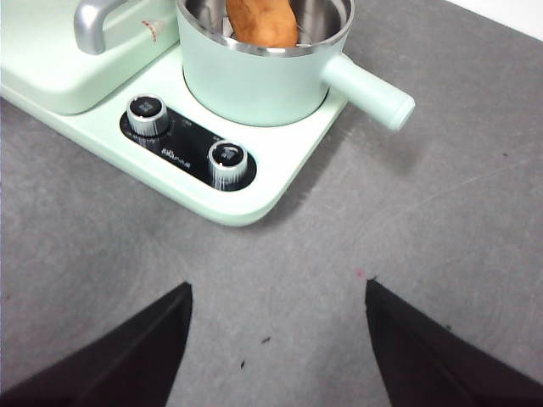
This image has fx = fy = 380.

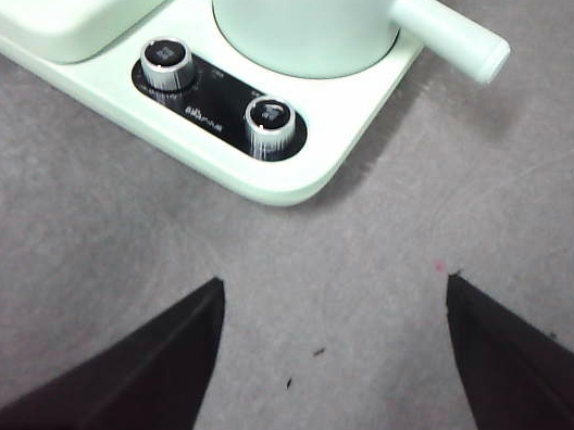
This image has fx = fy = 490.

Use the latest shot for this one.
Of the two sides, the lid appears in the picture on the left.
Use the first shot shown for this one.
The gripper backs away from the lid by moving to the right.
